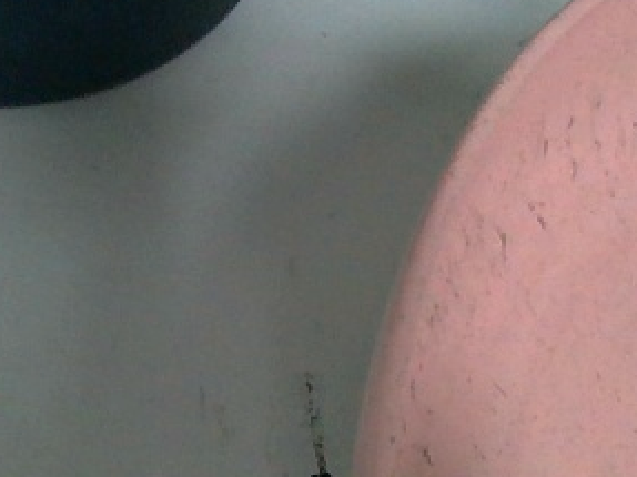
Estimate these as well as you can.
Depth of the spot at (x=322, y=74) from the viewer (cm)? Answer: 24cm
Depth of the spot at (x=544, y=427) from the viewer (cm)? Answer: 14cm
Depth of the spot at (x=178, y=69) from the viewer (cm)? Answer: 23cm
Depth of the spot at (x=178, y=391) from the viewer (cm)? Answer: 19cm
Depth of the spot at (x=274, y=460) from the viewer (cm)? Answer: 18cm
Depth of the spot at (x=265, y=163) from the viewer (cm)? Answer: 22cm
How far does the camera sit from the spot at (x=172, y=256) (cm)? Answer: 20cm
